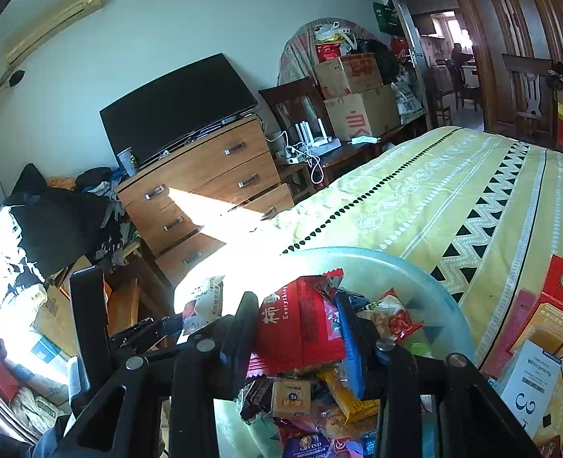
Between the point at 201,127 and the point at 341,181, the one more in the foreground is the point at 341,181.
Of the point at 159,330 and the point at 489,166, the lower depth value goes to the point at 159,330.
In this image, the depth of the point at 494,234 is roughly 380 millimeters.
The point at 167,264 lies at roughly 1095 millimeters from the camera.
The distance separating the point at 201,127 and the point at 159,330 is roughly 1176 millimeters.
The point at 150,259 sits 1118 millimeters from the camera.
